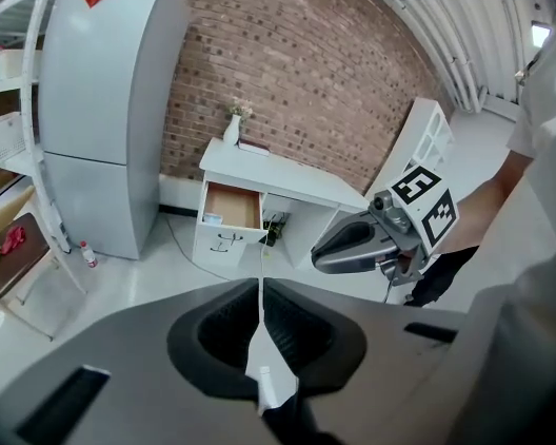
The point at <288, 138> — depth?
1.29m.

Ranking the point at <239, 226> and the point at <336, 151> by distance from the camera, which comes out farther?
The point at <336, 151>.

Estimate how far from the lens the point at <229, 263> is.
1.20m.

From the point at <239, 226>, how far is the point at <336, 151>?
1.29m.

